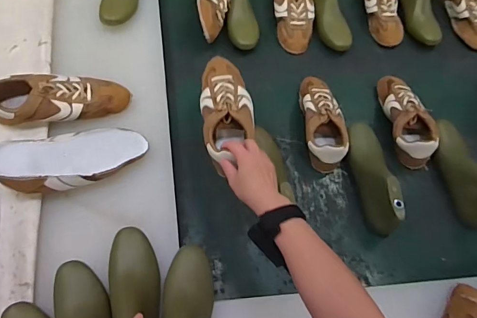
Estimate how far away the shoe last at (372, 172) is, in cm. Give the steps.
Edges: (358, 122), (392, 232)
Actual size ~ 22.6 cm
Apparent size = sqrt((392 - 358)**2 + (232 - 122)**2) = 115 px
Focal length ~ 380 px
Depth = focal length * actual size / apparent size = 380 * 22.6 / 115 = 74.7 cm
